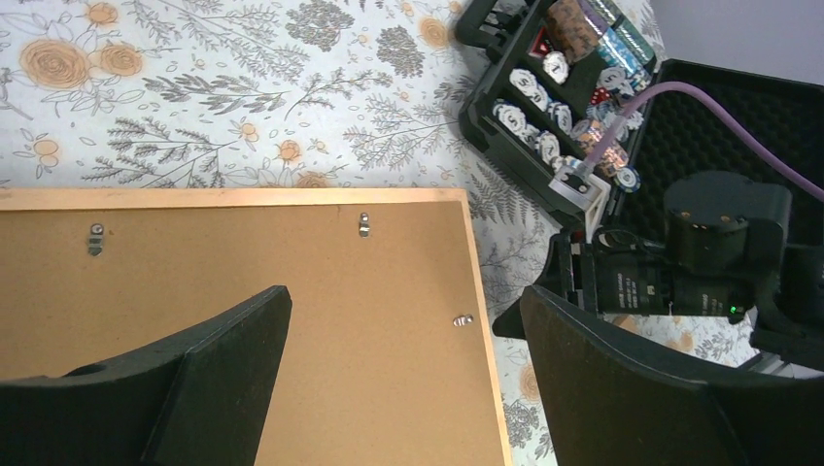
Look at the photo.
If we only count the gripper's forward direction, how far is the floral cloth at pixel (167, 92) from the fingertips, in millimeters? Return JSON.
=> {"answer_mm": 224}
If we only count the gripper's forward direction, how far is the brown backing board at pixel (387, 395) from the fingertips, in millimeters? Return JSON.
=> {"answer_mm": 49}
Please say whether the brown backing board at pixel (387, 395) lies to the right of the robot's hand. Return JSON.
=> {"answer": false}
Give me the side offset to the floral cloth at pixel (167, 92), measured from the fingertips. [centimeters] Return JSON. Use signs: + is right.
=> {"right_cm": -19.8}
